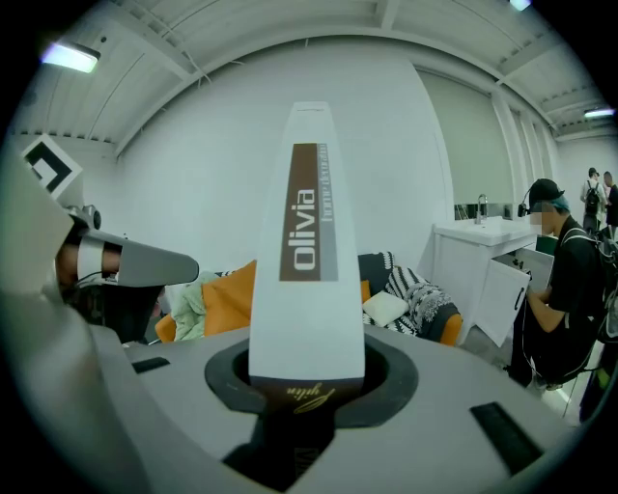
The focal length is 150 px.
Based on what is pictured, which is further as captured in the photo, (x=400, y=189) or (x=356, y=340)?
(x=400, y=189)

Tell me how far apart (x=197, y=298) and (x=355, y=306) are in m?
1.213

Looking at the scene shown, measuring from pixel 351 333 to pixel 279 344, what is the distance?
0.035 metres

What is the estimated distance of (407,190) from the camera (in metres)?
0.904

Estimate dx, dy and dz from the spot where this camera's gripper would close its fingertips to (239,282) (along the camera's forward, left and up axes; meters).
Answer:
(0.753, 0.434, -0.168)

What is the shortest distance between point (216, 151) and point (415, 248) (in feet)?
6.007

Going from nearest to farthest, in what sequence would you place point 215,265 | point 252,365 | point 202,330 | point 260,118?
point 252,365 → point 202,330 → point 260,118 → point 215,265

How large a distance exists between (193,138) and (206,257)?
3.923ft

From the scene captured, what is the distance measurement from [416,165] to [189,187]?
1.951m

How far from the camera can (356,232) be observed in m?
1.007

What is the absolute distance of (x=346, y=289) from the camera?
7.1 cm

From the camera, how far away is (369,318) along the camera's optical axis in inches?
27.97

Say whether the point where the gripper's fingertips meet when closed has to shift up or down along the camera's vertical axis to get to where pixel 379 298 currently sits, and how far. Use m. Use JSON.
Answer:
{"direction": "down", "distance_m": 0.239}

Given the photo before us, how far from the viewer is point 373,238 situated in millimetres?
1002

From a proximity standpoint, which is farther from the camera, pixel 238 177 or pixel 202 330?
pixel 238 177

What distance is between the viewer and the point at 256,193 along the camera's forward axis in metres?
1.035

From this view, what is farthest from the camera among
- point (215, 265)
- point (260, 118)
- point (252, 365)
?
point (215, 265)

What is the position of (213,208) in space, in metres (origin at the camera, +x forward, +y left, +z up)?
(1.097, 0.820, 0.333)

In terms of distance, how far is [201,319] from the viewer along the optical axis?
2.826 feet

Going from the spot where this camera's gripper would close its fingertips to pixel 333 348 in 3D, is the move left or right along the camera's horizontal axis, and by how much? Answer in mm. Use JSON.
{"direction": "right", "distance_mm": 18}

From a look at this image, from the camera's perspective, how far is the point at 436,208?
0.896 metres

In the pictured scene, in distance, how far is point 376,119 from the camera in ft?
2.697

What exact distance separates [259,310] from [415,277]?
93.0 cm

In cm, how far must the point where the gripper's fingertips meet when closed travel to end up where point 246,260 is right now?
116.1

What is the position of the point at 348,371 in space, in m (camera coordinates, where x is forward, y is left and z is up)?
(0.053, -0.018, -0.057)

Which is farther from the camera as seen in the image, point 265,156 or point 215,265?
point 215,265

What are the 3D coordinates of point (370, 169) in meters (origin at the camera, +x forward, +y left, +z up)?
(0.911, -0.429, 0.553)
